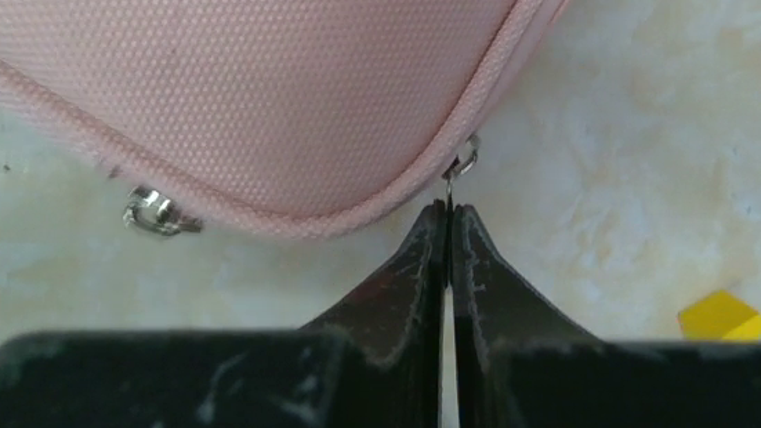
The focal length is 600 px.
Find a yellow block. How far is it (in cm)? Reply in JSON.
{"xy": [720, 318], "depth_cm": 25.5}
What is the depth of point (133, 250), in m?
0.20
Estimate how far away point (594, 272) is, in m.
0.25
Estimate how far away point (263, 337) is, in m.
0.04
